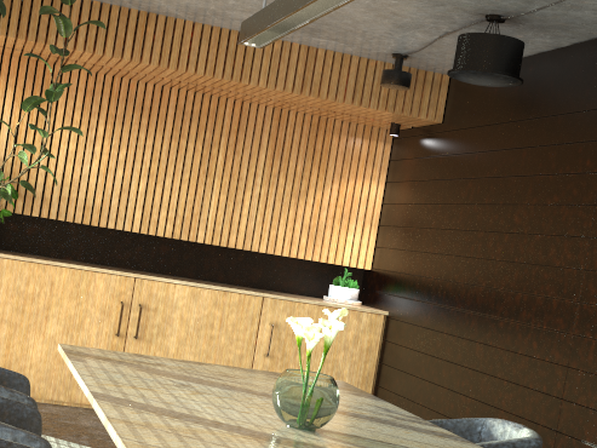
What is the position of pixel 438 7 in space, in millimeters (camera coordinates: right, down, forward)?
(953, -1473, 7521)

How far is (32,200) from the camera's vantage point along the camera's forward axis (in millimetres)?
9931

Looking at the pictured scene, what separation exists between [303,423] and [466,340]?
439 centimetres

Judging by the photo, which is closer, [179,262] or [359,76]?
[359,76]

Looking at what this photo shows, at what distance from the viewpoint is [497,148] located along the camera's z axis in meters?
8.82

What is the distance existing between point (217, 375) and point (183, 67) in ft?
12.8

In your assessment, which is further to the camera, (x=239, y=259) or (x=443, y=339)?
(x=239, y=259)

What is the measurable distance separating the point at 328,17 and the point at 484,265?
7.58ft

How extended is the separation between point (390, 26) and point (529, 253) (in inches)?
78.9

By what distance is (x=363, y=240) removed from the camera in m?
10.9

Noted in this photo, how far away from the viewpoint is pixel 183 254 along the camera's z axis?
416 inches

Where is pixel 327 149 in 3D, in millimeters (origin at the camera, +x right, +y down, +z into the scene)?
(283, -736, 10783)

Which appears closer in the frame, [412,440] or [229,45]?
[412,440]

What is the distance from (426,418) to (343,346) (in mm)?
1337

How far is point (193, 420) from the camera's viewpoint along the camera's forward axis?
14.3 feet

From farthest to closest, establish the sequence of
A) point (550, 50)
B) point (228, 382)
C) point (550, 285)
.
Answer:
point (550, 50), point (550, 285), point (228, 382)

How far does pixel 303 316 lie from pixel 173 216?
159 centimetres

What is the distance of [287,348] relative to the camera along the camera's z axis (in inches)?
397

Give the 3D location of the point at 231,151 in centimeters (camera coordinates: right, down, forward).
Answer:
(-65, -70, 1050)

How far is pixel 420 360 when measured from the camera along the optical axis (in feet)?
31.2

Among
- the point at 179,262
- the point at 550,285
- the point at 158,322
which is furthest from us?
the point at 179,262

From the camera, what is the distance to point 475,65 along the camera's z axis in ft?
24.0

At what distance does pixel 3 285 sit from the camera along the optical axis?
9277 mm
